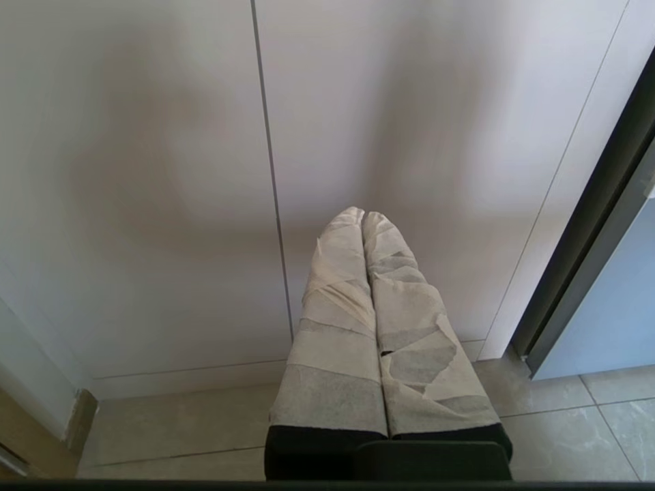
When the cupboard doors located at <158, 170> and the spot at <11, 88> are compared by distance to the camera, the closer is the spot at <11, 88>.
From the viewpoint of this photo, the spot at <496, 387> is 109.7 cm away.
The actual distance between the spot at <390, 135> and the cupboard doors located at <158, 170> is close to 33.3 cm.
